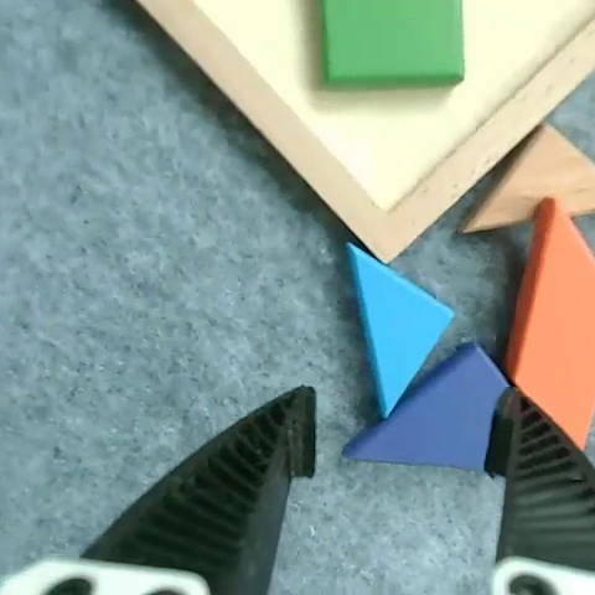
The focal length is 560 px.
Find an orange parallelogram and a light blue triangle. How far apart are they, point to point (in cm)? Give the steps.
Orange parallelogram: pixel (563, 316), depth ~ 14.5 cm
Light blue triangle: pixel (398, 322), depth ~ 14.8 cm
Difference across the image ~ 4.2 cm
Depth difference = 14.8 - 14.5 = 0.3 cm
Total distance = sqrt(difference across the image**2 + depth difference**2) = sqrt(4.2**2 + 0.3**2) = 4.2 cm
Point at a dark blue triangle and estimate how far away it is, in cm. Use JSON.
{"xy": [443, 428], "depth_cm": 15.2}
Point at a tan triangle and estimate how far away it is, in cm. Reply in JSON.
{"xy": [548, 180], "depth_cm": 14.6}
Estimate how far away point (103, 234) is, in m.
0.15
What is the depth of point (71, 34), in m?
0.14
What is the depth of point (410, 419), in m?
0.15
